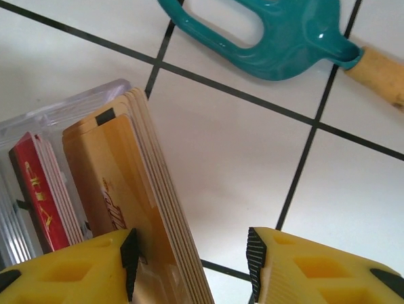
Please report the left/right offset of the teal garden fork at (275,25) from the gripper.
Maybe 4.7 centimetres right.
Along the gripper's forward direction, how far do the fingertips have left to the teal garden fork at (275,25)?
I'd say 9.5 centimetres.
